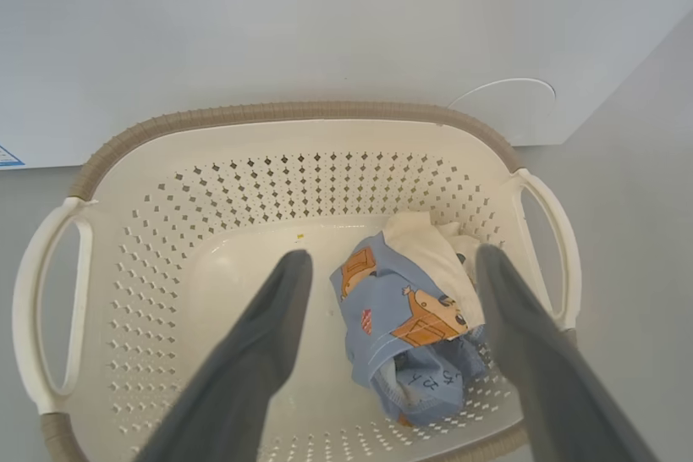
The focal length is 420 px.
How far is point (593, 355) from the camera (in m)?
0.393
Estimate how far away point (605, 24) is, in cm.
30.3
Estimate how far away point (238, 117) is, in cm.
27.7
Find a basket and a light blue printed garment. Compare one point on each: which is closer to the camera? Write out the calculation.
Basket: pixel (226, 185), depth ≈ 33.2 cm
Light blue printed garment: pixel (410, 340), depth ≈ 25.7 cm
Depths: 25.7 < 33.2
Closer: light blue printed garment
